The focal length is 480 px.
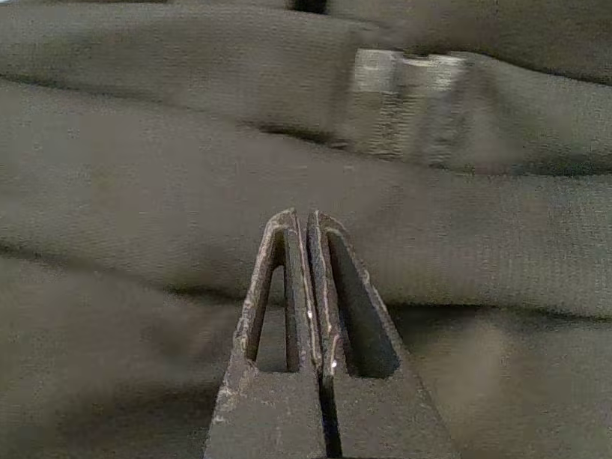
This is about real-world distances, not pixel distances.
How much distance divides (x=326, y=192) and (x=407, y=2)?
0.199 feet

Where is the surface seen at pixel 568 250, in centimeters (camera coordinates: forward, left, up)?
(15.0, -7.7, -0.6)

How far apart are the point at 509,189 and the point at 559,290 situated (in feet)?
0.112

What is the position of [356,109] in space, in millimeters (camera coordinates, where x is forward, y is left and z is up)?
(150, -15, 37)

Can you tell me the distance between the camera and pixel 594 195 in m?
0.157

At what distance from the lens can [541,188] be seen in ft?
0.526

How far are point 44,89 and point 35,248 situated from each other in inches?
1.97

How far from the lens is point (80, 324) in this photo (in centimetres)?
13.6

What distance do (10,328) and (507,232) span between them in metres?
0.152

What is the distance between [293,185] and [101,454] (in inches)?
3.68

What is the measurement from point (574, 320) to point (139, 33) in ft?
0.520

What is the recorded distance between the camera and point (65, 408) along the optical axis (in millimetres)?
130

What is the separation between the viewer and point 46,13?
0.146 metres

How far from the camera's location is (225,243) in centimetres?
13.8

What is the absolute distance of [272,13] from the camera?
0.141 m

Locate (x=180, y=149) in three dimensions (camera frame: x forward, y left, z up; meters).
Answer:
(0.143, 0.038, 0.024)

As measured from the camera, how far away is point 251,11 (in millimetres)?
141

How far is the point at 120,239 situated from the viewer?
0.138 metres
